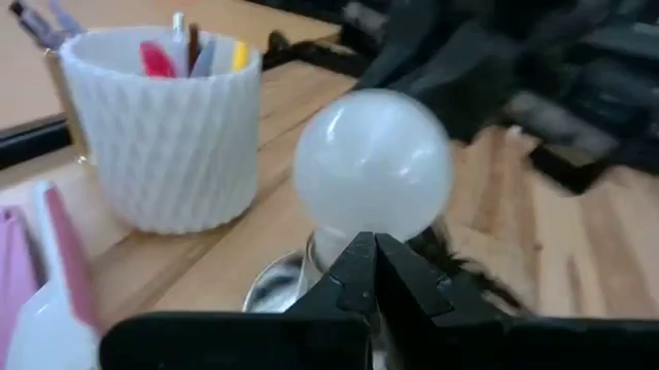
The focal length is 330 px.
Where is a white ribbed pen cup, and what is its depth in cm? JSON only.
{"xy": [170, 127], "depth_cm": 19.6}
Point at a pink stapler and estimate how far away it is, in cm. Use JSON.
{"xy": [48, 328], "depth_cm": 15.2}
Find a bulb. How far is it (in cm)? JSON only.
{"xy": [374, 174], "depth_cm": 12.6}
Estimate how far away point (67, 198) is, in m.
0.27
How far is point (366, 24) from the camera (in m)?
0.21
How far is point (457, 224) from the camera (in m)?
0.32
